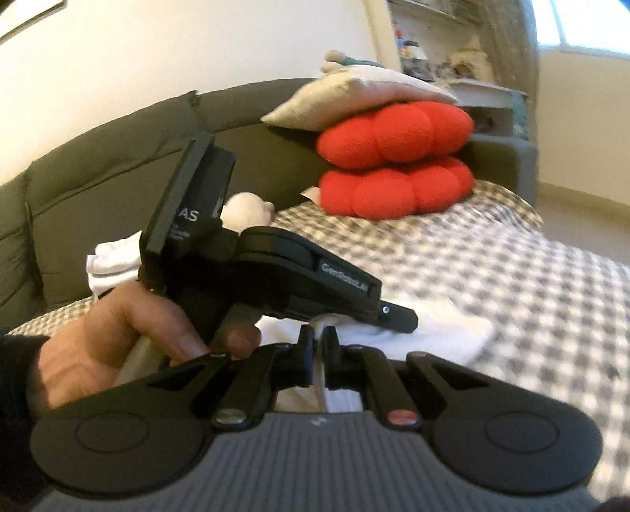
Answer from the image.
pixel (468, 108) / the dark padded headboard at pixel (98, 173) distance: 74.7 in
camera range to the small white plush toy at pixel (247, 208): 24.4 in
camera range to the pale pillow at pixel (354, 98): 20.2 in
camera depth of the dark padded headboard at pixel (98, 173): 23.2 in
lens-to-pixel (468, 108) distance: 57.7 in
pixel (556, 370) vs pixel (272, 67) farther: pixel (272, 67)
